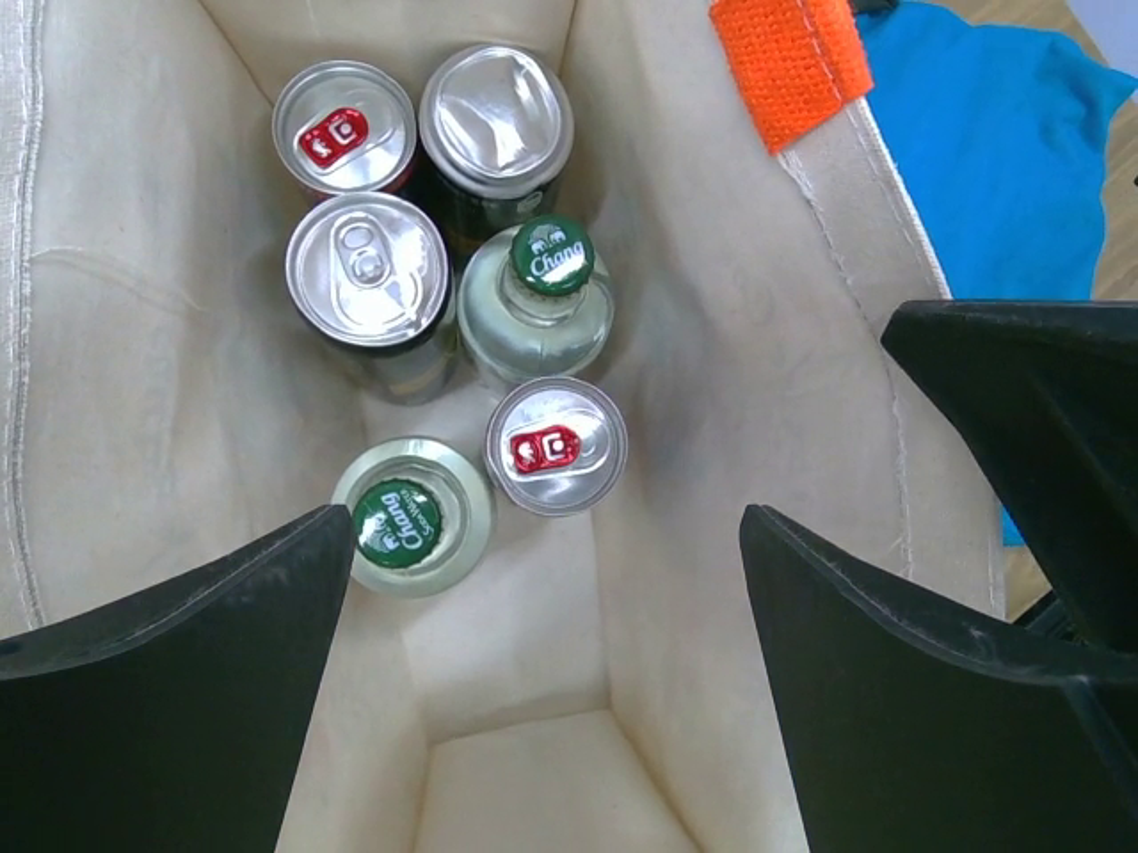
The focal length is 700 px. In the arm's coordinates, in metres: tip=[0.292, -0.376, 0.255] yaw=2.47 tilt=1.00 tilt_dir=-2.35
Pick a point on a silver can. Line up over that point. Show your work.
Silver can: at (555, 452)
Going straight down, the gripper lands at: (495, 518)
Offset right in the image ≈ 0.016 m
Offset up in the image ≈ 0.024 m
Image right, in the arm's axes = (cos(yaw), sin(yaw)) = (cos(2.47), sin(2.47)) = (-0.783, 0.622)
Image up, in the arm's axes = (-sin(yaw), cos(yaw)) = (-0.622, -0.783)
Move = offset right × image right + offset up × image up = 0.016 × (-0.783, 0.622) + 0.024 × (-0.622, -0.783) = (-0.027, -0.009) m
Goal = tip + move = (0.292, -0.376) + (-0.027, -0.009) = (0.265, -0.385) m
Distance to move = √((-0.027)² + (-0.009)²) = 0.028 m
Already lined up (within 0.02 m)? 0.028 ≥ 0.02, so no
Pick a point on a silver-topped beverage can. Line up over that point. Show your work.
Silver-topped beverage can: at (345, 134)
Going straight down, the gripper lands at: (495, 518)
Offset right in the image ≈ -0.061 m
Offset up in the image ≈ 0.139 m
Image right, in the arm's axes = (cos(yaw), sin(yaw)) = (cos(2.47), sin(2.47)) = (-0.783, 0.622)
Image up, in the arm's axes = (-sin(yaw), cos(yaw)) = (-0.622, -0.783)
Move = offset right × image right + offset up × image up = -0.061 × (-0.783, 0.622) + 0.139 × (-0.622, -0.783) = (-0.039, -0.147) m
Goal = tip + move = (0.292, -0.376) + (-0.039, -0.147) = (0.253, -0.523) m
Distance to move = √((-0.039)² + (-0.147)²) = 0.152 m
Already lined up (within 0.02 m)? 0.152 ≥ 0.02, so no
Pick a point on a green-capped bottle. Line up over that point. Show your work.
Green-capped bottle: at (536, 294)
Going straight down, the gripper lands at: (495, 518)
Offset right in the image ≈ 0.006 m
Offset up in the image ≈ 0.073 m
Image right, in the arm's axes = (cos(yaw), sin(yaw)) = (cos(2.47), sin(2.47)) = (-0.783, 0.622)
Image up, in the arm's axes = (-sin(yaw), cos(yaw)) = (-0.622, -0.783)
Move = offset right × image right + offset up × image up = 0.006 × (-0.783, 0.622) + 0.073 × (-0.622, -0.783) = (-0.050, -0.053) m
Goal = tip + move = (0.292, -0.376) + (-0.050, -0.053) = (0.242, -0.429) m
Distance to move = √((-0.050)² + (-0.053)²) = 0.073 m
Already lined up (within 0.02 m)? 0.073 ≥ 0.02, so no
